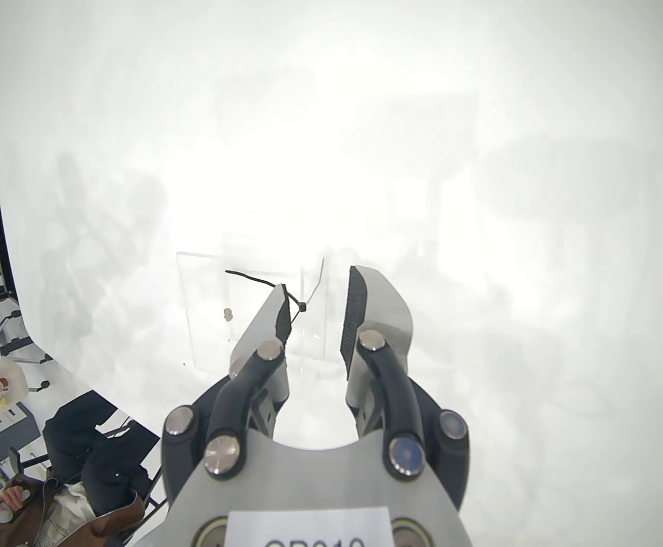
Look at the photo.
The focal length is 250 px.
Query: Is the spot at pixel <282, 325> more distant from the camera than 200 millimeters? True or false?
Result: False
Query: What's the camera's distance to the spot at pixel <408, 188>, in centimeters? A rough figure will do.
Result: 14 centimeters
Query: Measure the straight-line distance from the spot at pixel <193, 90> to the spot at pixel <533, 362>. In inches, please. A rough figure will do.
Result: 12 inches
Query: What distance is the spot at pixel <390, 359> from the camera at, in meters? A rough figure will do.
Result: 0.08 meters
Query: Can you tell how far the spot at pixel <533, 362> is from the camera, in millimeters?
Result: 145 millimeters
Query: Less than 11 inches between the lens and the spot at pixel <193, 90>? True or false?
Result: True
